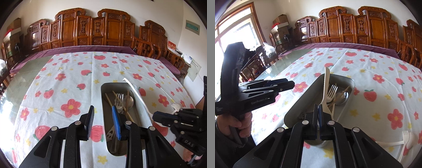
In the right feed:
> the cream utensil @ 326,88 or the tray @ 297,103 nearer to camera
The cream utensil.
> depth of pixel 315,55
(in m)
Looks like 0.570 m.
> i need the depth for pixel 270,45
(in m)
Around 1.488 m.
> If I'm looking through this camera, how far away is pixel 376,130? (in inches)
Maybe 5.6 in.
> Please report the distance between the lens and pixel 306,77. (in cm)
I'd estimate 38.3 cm.
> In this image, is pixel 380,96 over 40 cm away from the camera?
nope
